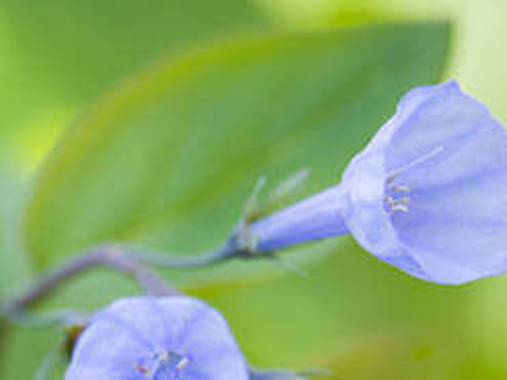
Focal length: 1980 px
Query: please estimate depth for the green leaf at (222, 134)
A rough figure will do.
Result: 8 inches
